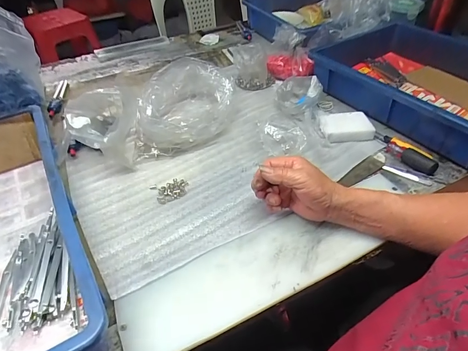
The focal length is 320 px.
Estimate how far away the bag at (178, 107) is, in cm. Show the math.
Edges: (184, 57), (184, 150)
True span ≈ 16.8 cm
Span in pixels = 150 - 57 = 93 px
Depth = focal length * true span / span in pixels = 320 * 16.8 / 93 = 57.8 cm
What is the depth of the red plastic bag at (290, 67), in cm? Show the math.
Edges: (266, 66), (314, 66)
True span ≈ 10.5 cm
Span in pixels = 314 - 266 = 48 px
Depth = focal length * true span / span in pixels = 320 * 10.5 / 48 = 70.0 cm
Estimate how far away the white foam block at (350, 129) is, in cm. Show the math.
Edges: (320, 130), (373, 125)
True span ≈ 9.1 cm
Span in pixels = sqrt((373 - 320)^2 + (130 - 125)^2) = 53 px
Depth = focal length * true span / span in pixels = 320 * 9.1 / 53 = 54.9 cm
